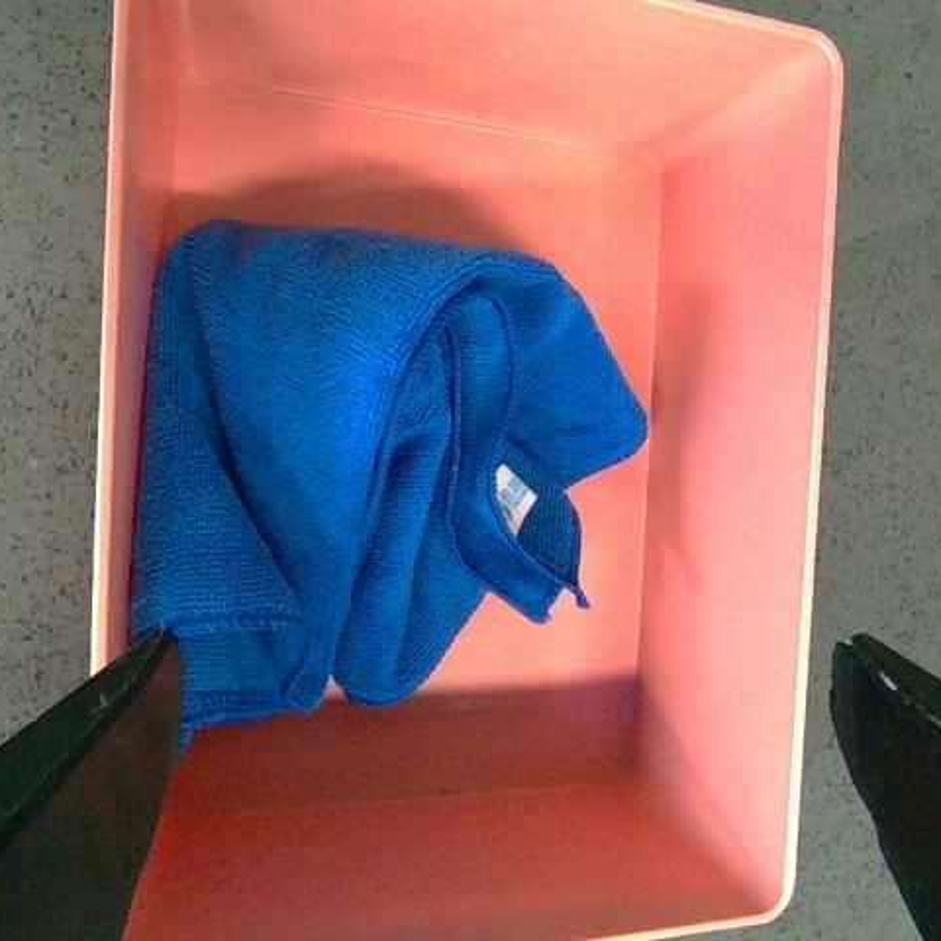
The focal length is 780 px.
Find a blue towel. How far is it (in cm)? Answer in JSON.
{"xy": [361, 481], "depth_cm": 26.1}
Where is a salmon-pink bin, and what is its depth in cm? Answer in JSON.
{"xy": [742, 393], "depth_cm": 29.9}
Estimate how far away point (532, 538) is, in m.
0.313
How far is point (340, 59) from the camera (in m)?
0.295
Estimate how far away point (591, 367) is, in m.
0.320
